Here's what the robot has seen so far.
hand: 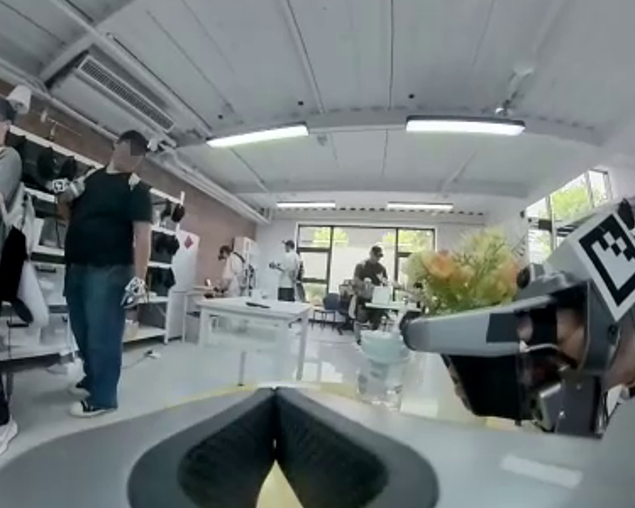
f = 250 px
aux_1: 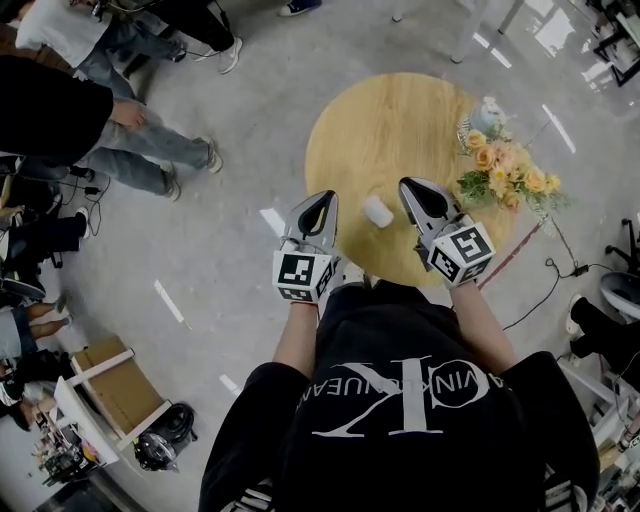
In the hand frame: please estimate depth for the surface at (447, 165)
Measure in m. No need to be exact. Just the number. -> 3.9
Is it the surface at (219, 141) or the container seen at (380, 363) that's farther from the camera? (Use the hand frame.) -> surface at (219, 141)
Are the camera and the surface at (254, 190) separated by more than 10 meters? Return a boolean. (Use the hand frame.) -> False
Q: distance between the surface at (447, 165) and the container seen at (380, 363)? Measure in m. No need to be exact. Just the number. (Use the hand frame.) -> 4.3
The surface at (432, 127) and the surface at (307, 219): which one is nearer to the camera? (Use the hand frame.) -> surface at (432, 127)
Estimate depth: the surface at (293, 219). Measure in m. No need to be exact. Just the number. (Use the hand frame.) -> 5.7
